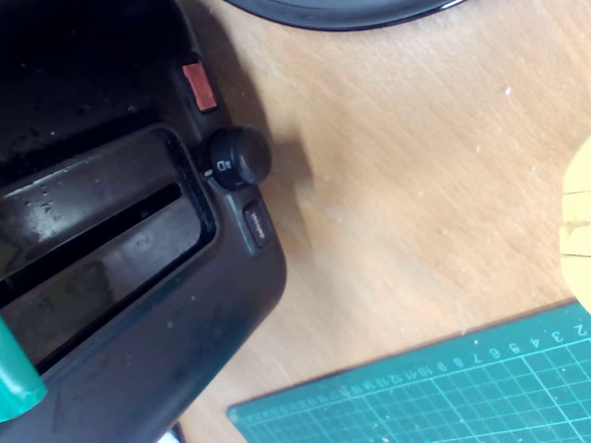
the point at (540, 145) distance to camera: 0.24 metres.
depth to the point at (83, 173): 0.21 metres.
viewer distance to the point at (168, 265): 0.24 metres.
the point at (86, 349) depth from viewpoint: 0.20 metres.
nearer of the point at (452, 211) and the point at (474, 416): The point at (452, 211).
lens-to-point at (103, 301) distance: 0.21 metres.
